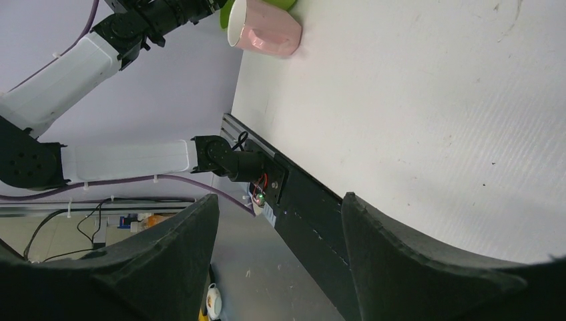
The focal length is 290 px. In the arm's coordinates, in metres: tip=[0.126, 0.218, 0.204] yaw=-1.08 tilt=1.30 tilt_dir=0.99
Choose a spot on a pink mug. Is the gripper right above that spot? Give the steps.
Pink mug: at (264, 29)
Spot straight below the gripper: (478, 197)
Gap right in the picture ≈ -0.253 m
Gap up in the picture ≈ 0.265 m
Picture right, in the arm's axes = (cos(yaw), sin(yaw)) = (cos(-1.08), sin(-1.08)) = (0.471, -0.882)
Picture up, in the arm's axes = (-sin(yaw), cos(yaw)) = (0.882, 0.471)
Move = gap right · picture right + gap up · picture up = -0.253 · (0.471, -0.882) + 0.265 · (0.882, 0.471) = (0.115, 0.348) m
Goal = tip + move = (0.126, 0.218) + (0.115, 0.348) = (0.241, 0.566) m
Length of the move = √(0.115² + 0.348²) = 0.367 m
Lined up (within 0.02 m)? 0.367 ≥ 0.02, so no
